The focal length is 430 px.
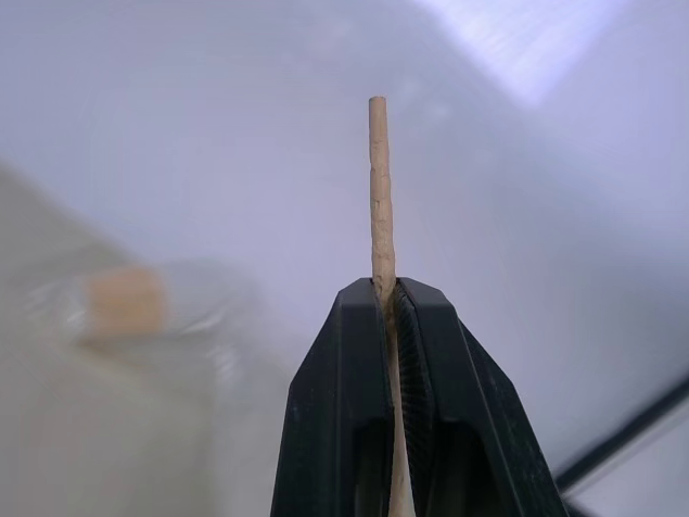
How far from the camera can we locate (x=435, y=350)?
0.068 metres

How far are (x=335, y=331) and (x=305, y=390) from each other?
0.037ft

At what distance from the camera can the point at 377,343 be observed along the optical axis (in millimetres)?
69

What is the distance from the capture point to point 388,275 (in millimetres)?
100

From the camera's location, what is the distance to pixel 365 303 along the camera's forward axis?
7.8 cm

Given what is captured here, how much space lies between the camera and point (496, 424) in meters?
0.060

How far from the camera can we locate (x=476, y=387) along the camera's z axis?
0.209ft

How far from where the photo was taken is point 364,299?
81 millimetres

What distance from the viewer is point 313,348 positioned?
74mm

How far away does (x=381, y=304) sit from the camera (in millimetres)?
87

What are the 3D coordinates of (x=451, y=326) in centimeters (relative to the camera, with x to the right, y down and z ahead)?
(1.8, 1.2, 7.3)

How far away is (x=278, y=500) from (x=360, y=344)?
2.5 centimetres

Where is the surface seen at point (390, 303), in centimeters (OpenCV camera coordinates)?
(1.0, 1.0, 9.5)

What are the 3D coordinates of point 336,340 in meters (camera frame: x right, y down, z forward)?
(-0.001, 0.013, 0.071)
